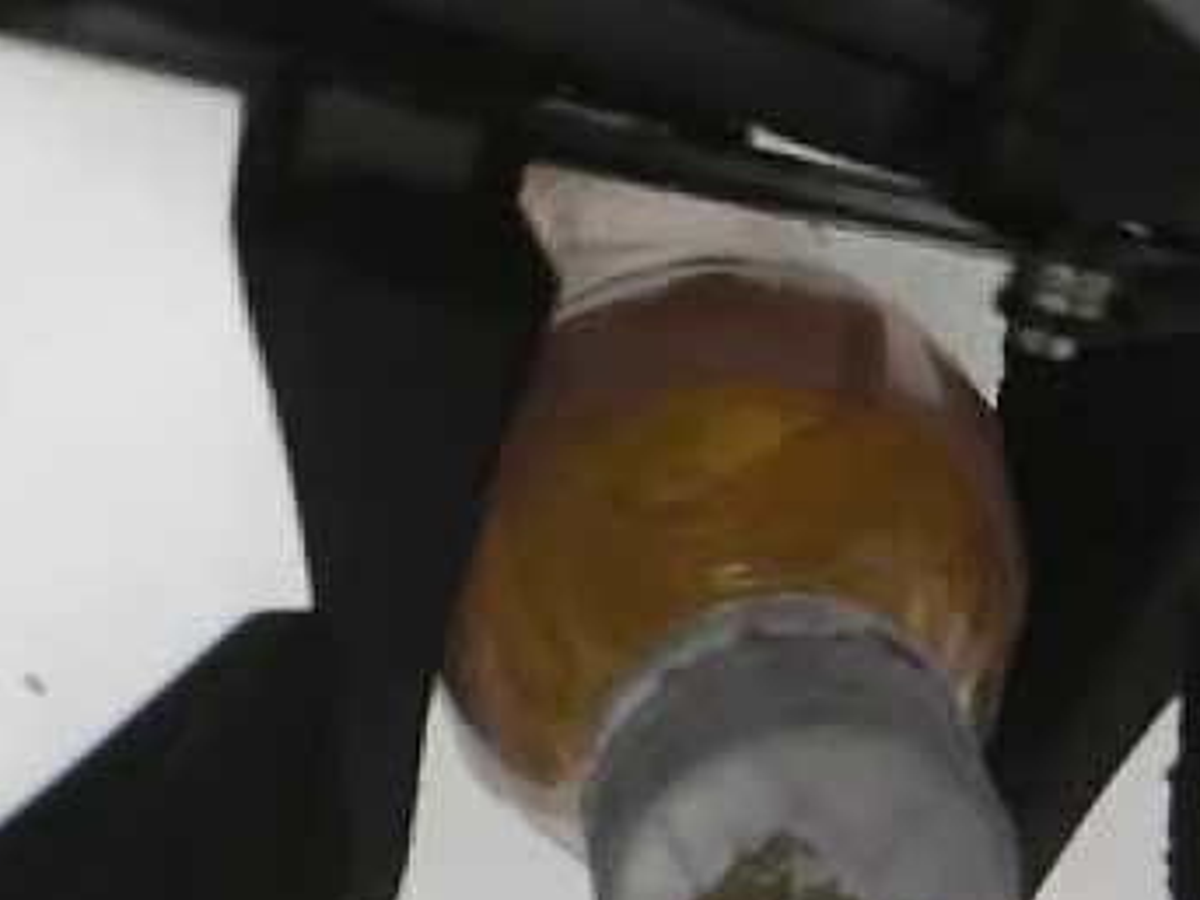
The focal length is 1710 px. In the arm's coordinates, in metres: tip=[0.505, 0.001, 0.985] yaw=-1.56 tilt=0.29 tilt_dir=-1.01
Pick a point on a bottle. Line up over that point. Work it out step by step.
Bottle: at (736, 621)
Spot straight below the gripper: (772, 742)
Gap right in the image ≈ 0.001 m
Gap up in the image ≈ 0.003 m
Image right, in the arm's axes = (cos(yaw), sin(yaw)) = (cos(-1.56), sin(-1.56)) = (0.011, -1.000)
Image up, in the arm's axes = (-sin(yaw), cos(yaw)) = (1.000, 0.011)
Move = gap right * image right + gap up * image up = 0.001 * (0.011, -1.000) + 0.003 * (1.000, 0.011) = (0.003, -0.001) m
Goal = tip + move = (0.505, 0.001) + (0.003, -0.001) = (0.508, 0.000) m
Distance to move = sqrt(0.003^2 + (-0.001)^2) = 0.003 m
Lined up to begin with (within 0.02 m)? 0.003 < 0.02, so yes
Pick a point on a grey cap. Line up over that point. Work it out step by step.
Grey cap: at (799, 831)
Spot straight below the gripper: (772, 742)
Gap right in the image ≈ 0.001 m
Gap up in the image ≈ -0.006 m
Image right, in the arm's axes = (cos(yaw), sin(yaw)) = (cos(-1.56), sin(-1.56)) = (0.011, -1.000)
Image up, in the arm's axes = (-sin(yaw), cos(yaw)) = (1.000, 0.011)
Move = gap right * image right + gap up * image up = 0.001 * (0.011, -1.000) + (-0.006) * (1.000, 0.011) = (-0.006, -0.001) m
Goal = tip + move = (0.505, 0.001) + (-0.006, -0.001) = (0.499, 0.000) m
Distance to move = sqrt((-0.006)^2 + (-0.001)^2) = 0.006 m
Lined up to begin with (within 0.02 m)? 0.006 < 0.02, so yes
